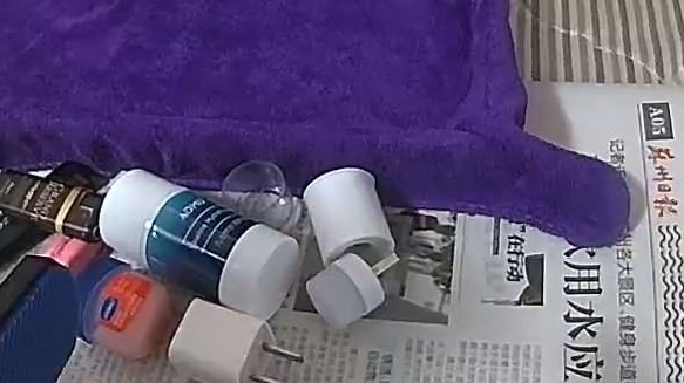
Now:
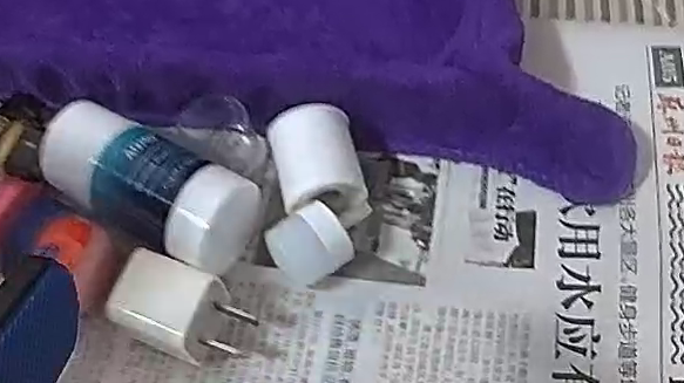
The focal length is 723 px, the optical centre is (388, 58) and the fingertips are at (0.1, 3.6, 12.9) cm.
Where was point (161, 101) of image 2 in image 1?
[205, 168]
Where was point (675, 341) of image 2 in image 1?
[669, 363]
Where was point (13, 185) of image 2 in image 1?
[72, 246]
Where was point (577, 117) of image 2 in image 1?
[576, 171]
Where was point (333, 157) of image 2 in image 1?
[363, 214]
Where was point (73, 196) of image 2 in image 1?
[130, 254]
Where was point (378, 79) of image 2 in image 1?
[399, 143]
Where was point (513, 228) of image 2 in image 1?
[523, 271]
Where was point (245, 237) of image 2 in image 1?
[287, 286]
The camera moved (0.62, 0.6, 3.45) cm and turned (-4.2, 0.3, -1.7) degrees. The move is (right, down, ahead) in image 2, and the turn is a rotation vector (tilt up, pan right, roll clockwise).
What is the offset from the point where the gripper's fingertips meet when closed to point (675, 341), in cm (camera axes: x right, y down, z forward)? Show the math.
Match in image 1: (669, 363)
Lens distortion: too large to triangulate
Depth ≈ 21.4 cm
Right of the camera ≈ 9.5 cm
Down from the camera ≈ 9.4 cm
Offset = (right, down, depth) - fingertips = (9.5, 9.4, 21.4) - (0.1, 3.6, 12.9) = (9.4, 5.8, 8.5) cm
Between the fingers? no
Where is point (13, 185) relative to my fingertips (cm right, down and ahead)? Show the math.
Match in image 1: (72, 246)
Lens distortion: too large to triangulate
Depth ≈ 24.7 cm
Right of the camera ≈ -14.3 cm
Down from the camera ≈ 4.9 cm
Offset = (right, down, depth) - fingertips = (-14.3, 4.9, 24.7) - (0.1, 3.6, 12.9) = (-14.4, 1.3, 11.8) cm
Between the fingers? no
